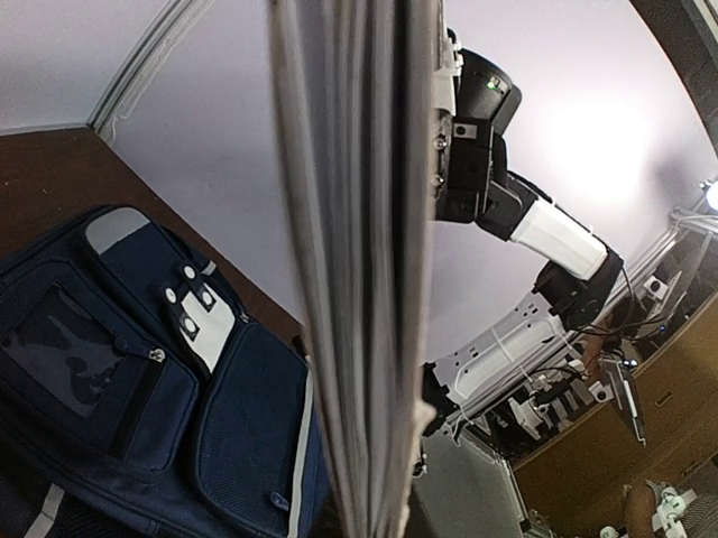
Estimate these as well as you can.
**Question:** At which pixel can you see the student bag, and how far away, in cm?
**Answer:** (123, 381), 22.9 centimetres

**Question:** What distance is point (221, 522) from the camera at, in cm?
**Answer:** 21.8 centimetres, roughly.

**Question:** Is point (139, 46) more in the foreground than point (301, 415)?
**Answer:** no

